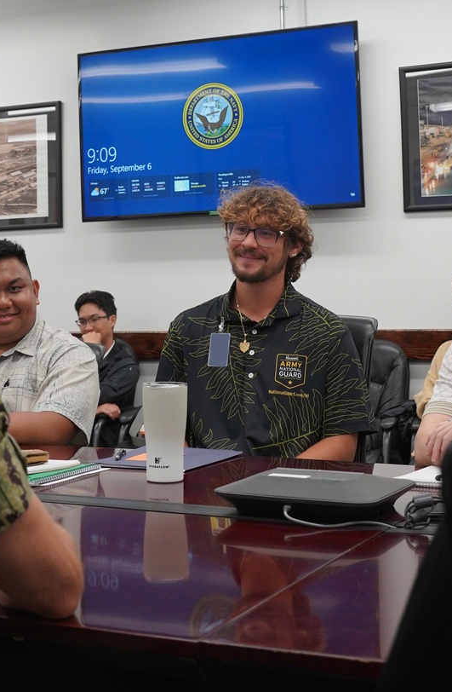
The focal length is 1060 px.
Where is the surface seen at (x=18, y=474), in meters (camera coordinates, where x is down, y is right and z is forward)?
(0.14, -0.23, 1.18)

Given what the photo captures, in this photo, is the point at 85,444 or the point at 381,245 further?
the point at 381,245

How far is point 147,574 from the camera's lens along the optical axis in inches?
57.6

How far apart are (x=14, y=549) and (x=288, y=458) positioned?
1.37 m

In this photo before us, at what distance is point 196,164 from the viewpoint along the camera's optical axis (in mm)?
5356

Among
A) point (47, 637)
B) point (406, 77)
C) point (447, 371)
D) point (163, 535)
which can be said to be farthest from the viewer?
point (406, 77)

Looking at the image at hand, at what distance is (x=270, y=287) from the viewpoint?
10.0ft

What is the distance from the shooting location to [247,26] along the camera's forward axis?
5.32 meters

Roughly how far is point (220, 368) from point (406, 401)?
161 centimetres

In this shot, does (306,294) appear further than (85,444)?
Yes

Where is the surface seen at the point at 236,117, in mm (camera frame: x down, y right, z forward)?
(-1154, 52, 5283)

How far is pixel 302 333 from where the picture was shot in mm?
2974

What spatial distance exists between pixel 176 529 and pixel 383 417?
259cm

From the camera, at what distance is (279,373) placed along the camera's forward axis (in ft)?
9.61

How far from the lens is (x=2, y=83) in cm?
581

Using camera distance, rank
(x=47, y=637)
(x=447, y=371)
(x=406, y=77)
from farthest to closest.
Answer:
(x=406, y=77), (x=447, y=371), (x=47, y=637)

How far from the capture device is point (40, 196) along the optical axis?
574cm

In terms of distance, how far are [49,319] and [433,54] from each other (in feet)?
7.98

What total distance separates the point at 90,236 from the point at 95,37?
1.08m

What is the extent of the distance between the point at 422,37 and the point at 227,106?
1.00 meters

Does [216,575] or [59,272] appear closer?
[216,575]

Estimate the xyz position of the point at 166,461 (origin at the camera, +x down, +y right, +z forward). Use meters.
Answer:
(0.23, -0.12, 2.17)

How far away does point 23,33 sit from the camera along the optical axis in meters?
5.77
